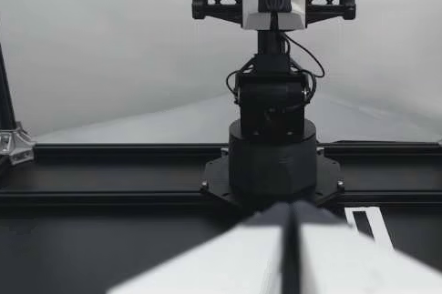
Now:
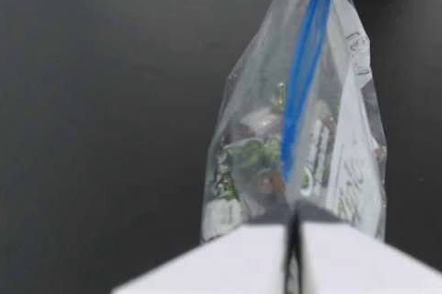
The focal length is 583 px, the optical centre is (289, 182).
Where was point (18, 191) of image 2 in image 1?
out of view
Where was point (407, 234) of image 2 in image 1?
out of view
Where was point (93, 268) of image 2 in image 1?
out of view
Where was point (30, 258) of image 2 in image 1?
out of view
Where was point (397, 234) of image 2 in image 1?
out of view
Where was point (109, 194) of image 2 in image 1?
out of view
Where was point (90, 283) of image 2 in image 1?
out of view
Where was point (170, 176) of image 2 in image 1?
out of view
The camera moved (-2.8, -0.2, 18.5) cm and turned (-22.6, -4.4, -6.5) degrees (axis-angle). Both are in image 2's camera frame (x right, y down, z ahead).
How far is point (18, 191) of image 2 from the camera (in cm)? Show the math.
In image 1: out of view, so can't triangulate
Depth ≈ 30.5 cm
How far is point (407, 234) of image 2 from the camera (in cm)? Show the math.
In image 1: out of view, so can't triangulate
Depth ≈ 29.7 cm
